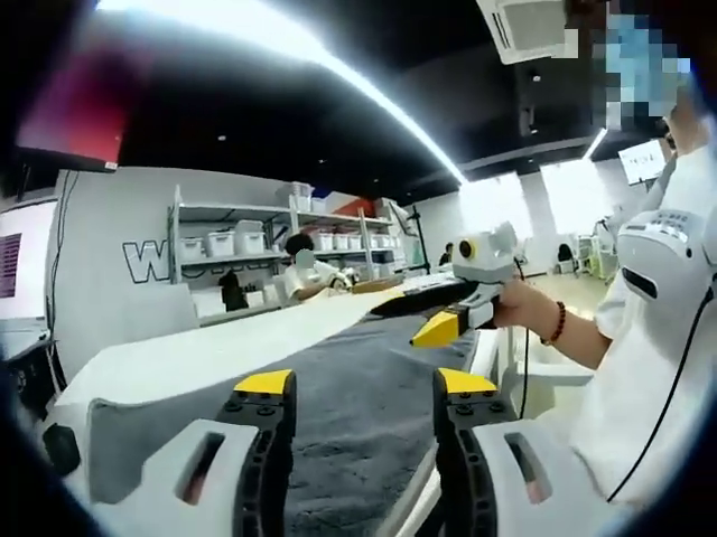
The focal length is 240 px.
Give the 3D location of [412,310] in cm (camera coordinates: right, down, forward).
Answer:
(5.2, 4.4, 24.0)

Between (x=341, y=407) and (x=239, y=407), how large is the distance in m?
0.149

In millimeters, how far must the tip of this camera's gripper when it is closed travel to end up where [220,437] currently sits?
85

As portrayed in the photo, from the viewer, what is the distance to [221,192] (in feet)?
8.510

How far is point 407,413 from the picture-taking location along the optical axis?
17.0 cm

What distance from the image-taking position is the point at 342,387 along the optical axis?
239 millimetres

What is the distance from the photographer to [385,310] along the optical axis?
232 millimetres

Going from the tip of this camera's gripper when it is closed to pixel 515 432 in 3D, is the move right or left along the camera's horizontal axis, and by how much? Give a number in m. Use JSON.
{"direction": "right", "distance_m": 0.051}

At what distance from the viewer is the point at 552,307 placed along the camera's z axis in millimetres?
245

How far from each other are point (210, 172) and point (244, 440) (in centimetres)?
341.3

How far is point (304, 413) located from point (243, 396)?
140 mm

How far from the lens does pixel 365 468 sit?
0.109m

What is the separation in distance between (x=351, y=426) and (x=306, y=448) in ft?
0.140

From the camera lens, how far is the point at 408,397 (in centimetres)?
19.6

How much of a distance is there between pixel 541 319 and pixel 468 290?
0.440 ft

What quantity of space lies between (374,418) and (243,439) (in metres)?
0.145

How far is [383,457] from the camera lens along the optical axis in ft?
0.386

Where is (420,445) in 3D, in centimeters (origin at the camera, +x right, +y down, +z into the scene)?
(3.9, 12.0, 12.2)

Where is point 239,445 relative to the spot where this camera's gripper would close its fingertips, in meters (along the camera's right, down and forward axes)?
(-0.035, 0.003, -0.076)

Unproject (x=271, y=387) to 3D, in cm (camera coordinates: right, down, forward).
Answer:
(-4.0, 5.3, 8.9)

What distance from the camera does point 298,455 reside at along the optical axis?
0.125m
